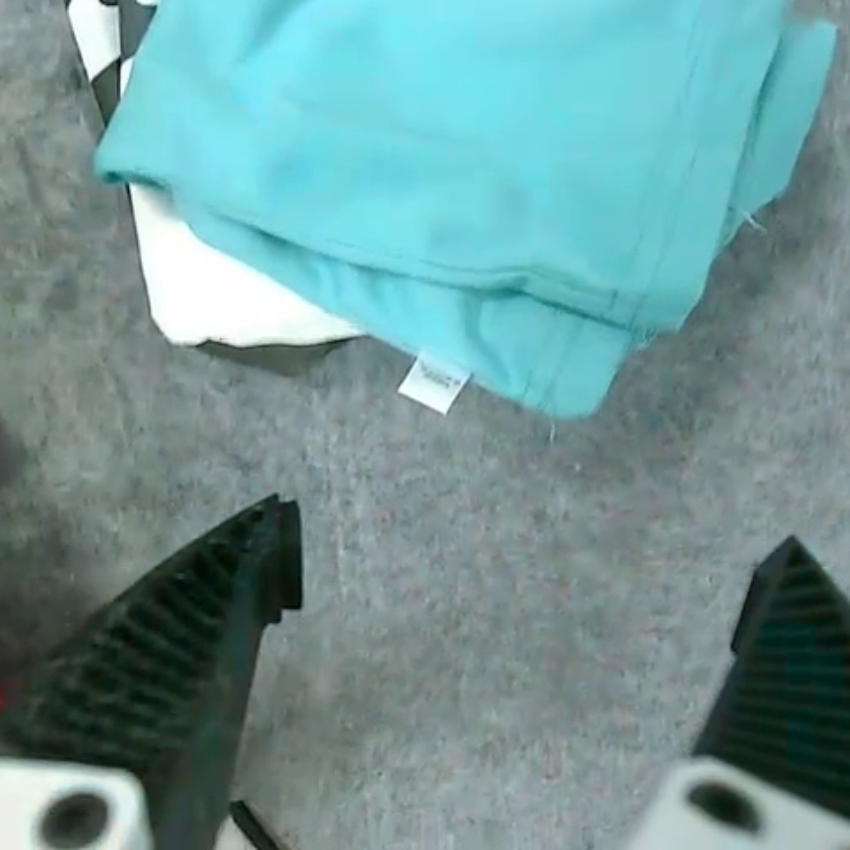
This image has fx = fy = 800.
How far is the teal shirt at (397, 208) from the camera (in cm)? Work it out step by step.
True size ≈ 17.5 cm
Edge pixels: (133, 208), (758, 208)
Size in the image = 758 - 133 = 625 px
Distance = focal length · true size / size in the image = 800 · 17.5 / 625 = 22.4 cm
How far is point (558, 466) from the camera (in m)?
0.280
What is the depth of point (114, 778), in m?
0.075
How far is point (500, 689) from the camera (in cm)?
28.7
